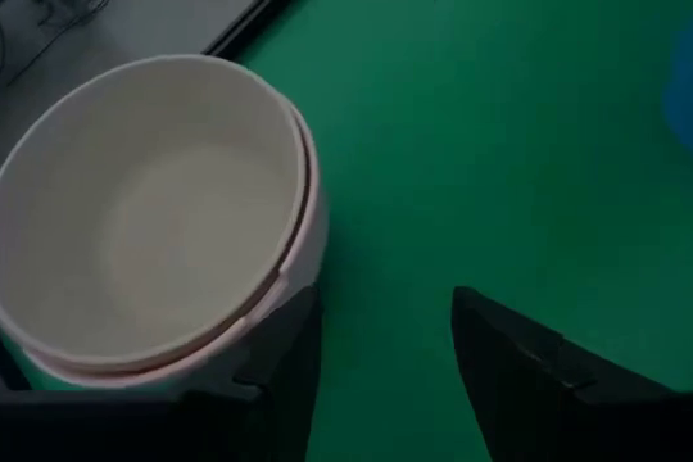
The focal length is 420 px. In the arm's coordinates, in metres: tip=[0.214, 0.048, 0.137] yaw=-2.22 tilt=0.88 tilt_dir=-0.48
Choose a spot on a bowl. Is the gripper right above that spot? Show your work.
Bowl: pixel (144, 203)
Going straight down, the gripper lands at: (424, 393)
Error right in the image ≈ -0.164 m
Error up in the image ≈ 0.109 m
Image right, in the arm's axes = (cos(yaw), sin(yaw)) = (cos(-2.22), sin(-2.22)) = (-0.605, -0.797)
Image up, in the arm's axes = (-sin(yaw), cos(yaw)) = (0.797, -0.605)
Move = error right · image right + error up · image up = -0.164 · (-0.605, -0.797) + 0.109 · (0.797, -0.605) = (0.186, 0.065) m
Target = tip + move = (0.214, 0.048) + (0.186, 0.065) = (0.400, 0.113) m
Length of the move = √(0.186² + 0.065²) = 0.197 m
Lined up (within 0.02 m)? 0.197 ≥ 0.02, so no
